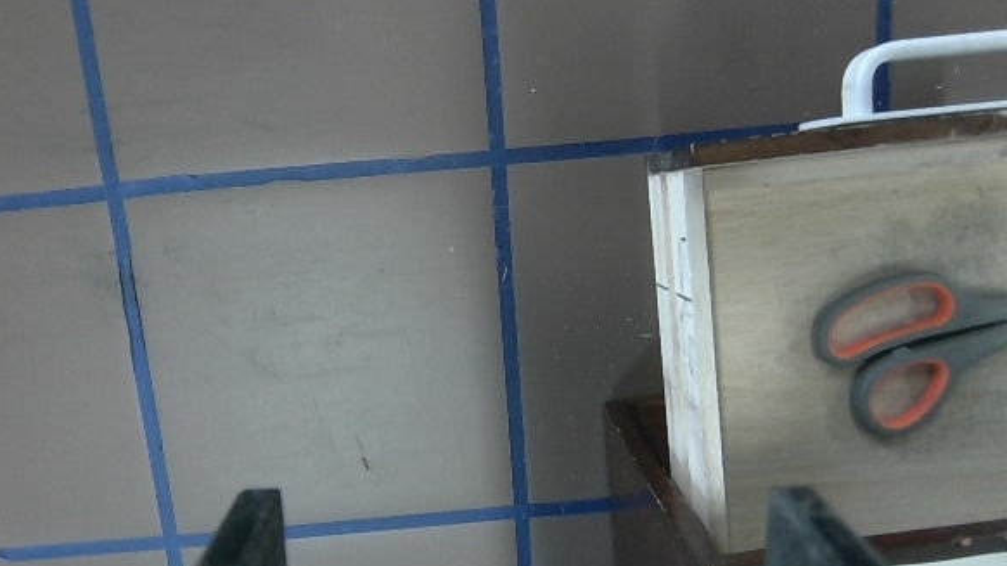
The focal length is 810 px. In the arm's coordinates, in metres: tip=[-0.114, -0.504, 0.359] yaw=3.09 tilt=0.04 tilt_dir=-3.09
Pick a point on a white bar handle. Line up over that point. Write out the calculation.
White bar handle: pixel (859, 102)
Where the gripper would land: (475, 246)
Error right in the image ≈ 0.162 m
Error up in the image ≈ 0.079 m
Image right, in the arm's axes = (cos(yaw), sin(yaw)) = (cos(3.09), sin(3.09)) = (-0.999, 0.052)
Image up, in the arm's axes = (-sin(yaw), cos(yaw)) = (-0.052, -0.999)
Move = error right × image right + error up × image up = 0.162 × (-0.999, 0.052) + 0.079 × (-0.052, -0.999) = (-0.166, -0.070) m
Target = tip + move = (-0.114, -0.504) + (-0.166, -0.070) = (-0.280, -0.574) m
Distance to move = √((-0.166)² + (-0.070)²) = 0.180 m
Lined up before the move (within 0.02 m)? 0.180 ≥ 0.02, so no
